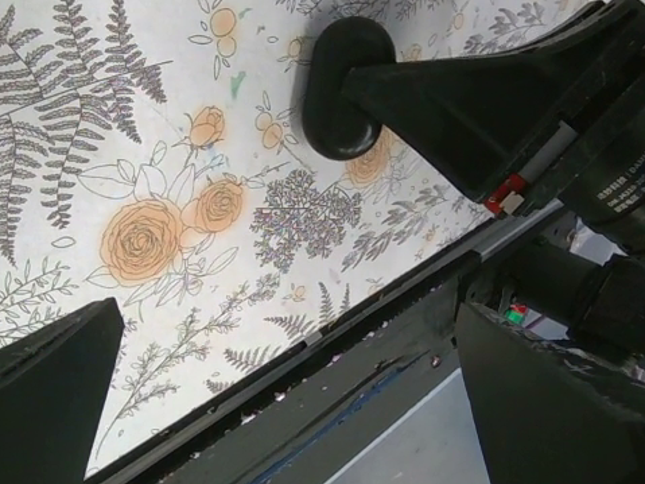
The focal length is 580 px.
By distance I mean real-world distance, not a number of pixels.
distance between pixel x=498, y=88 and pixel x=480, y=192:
45 mm.
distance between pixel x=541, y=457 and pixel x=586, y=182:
188 mm.
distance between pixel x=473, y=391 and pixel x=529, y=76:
160 mm.
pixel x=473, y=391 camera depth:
136 mm.
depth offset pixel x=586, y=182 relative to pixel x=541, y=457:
159 mm.
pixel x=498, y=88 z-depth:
251 mm.
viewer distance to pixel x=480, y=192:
259 mm.
